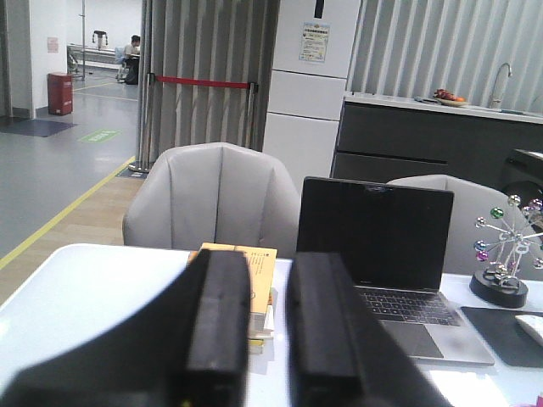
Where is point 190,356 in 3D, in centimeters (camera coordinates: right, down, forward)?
(-1.5, 3.1, 7.5)

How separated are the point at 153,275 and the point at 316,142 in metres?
2.671

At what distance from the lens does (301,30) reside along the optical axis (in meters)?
3.124

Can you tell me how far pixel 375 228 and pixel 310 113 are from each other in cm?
255.2

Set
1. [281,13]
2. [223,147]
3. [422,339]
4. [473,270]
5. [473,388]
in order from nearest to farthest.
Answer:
1. [473,388]
2. [422,339]
3. [473,270]
4. [223,147]
5. [281,13]

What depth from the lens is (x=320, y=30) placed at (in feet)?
10.228

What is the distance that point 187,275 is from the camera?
10.1 centimetres

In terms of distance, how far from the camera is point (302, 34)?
3.130 meters

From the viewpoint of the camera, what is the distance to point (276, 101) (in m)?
3.279

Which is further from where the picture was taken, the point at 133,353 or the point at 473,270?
the point at 473,270

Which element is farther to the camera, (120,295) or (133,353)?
(120,295)

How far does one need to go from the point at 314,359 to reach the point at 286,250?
104.0cm

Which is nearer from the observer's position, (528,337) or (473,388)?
(473,388)

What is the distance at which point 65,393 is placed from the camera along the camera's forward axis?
0.060 m

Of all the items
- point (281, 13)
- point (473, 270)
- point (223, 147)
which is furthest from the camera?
point (281, 13)

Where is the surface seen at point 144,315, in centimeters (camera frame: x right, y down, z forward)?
(-2.5, 2.6, 8.3)

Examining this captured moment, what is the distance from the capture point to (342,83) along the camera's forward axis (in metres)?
3.223

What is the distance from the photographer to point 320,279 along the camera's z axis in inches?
3.97

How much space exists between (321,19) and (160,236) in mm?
2505

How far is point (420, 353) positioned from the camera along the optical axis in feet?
2.155

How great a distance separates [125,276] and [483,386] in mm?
619

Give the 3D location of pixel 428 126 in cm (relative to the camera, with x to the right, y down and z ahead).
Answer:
(129.6, -48.2, 347.9)

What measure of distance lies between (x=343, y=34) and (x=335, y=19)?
122 mm
